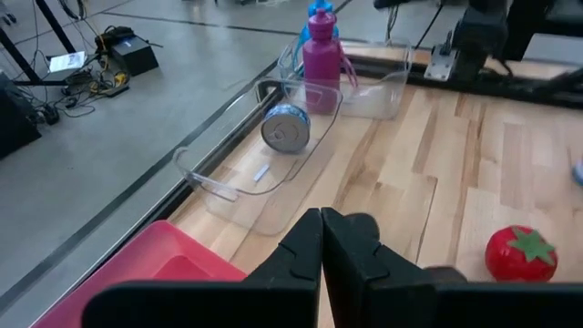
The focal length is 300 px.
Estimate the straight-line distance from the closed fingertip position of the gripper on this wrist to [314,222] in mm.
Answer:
20

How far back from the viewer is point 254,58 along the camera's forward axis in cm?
287.2

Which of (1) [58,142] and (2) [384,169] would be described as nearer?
(2) [384,169]

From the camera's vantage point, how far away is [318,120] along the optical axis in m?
0.613

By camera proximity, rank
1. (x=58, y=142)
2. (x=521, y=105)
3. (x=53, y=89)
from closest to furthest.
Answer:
(x=521, y=105), (x=58, y=142), (x=53, y=89)

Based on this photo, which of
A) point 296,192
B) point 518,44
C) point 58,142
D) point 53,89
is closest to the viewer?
point 296,192

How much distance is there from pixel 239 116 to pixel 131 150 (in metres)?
1.684

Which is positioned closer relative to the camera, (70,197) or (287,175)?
(287,175)

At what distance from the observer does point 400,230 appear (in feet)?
1.350

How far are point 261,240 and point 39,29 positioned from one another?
4696mm

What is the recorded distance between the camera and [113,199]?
1.695 meters

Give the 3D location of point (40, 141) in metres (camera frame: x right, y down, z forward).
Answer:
(-1.880, -0.186, 2.164)

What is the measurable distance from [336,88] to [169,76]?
2.605 meters

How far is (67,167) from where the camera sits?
1.935 meters

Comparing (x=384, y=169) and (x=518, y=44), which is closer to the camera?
(x=384, y=169)

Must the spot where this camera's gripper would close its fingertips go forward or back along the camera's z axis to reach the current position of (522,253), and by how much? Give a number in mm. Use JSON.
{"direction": "forward", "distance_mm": 205}

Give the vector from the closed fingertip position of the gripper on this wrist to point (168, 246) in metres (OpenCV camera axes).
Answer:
(-0.175, 0.086, 0.278)

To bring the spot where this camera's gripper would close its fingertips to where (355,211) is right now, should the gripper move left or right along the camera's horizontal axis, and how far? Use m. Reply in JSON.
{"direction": "right", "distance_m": 0.082}

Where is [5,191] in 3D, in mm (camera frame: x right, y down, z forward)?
(-1792, 156, 1813)

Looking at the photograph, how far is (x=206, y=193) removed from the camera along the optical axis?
479 millimetres

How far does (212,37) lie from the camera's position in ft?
11.016

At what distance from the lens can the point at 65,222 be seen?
1595 millimetres

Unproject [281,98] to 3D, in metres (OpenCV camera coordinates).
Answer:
(-0.027, -0.154, 0.672)

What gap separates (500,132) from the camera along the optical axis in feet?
1.760

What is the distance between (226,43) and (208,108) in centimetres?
128.9

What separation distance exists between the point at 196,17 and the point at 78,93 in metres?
1.950

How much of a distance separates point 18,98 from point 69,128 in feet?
1.220
